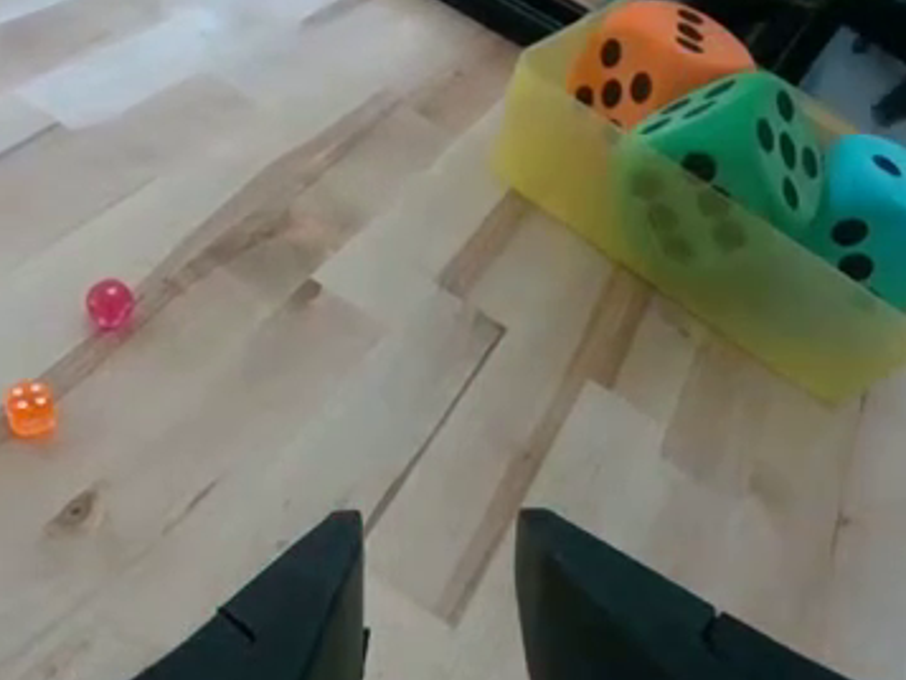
Question: To touch the orange die at (34, 412) and then the green die at (732, 133), should the gripper travel to the right or left?
Answer: right

Question: If a robot asked for the item further left, in the camera's view, chose wrongly, which did it take, the green die at (732, 133) or the teal die at (897, 224)?
Answer: the teal die

Question: Looking at a see-through print of this image from the printed side, is the orange-red die at (663, 49) to the left or right of the teal die at (897, 224)?
Answer: left

Question: If the orange die at (34, 412) is struck on the side facing toward the orange-red die at (663, 49), which way does it get knocked from the camera's view, left or right?
Answer: left

Question: If a function returns true when its first argument is farther from the camera, does `check(the orange die at (34, 412), the teal die at (897, 224))` return true?
Answer: no

Question: If this picture were projected onto a screen, which side would the yellow bin at (777, 300) be on for the audience in front: left or right?
Answer: right

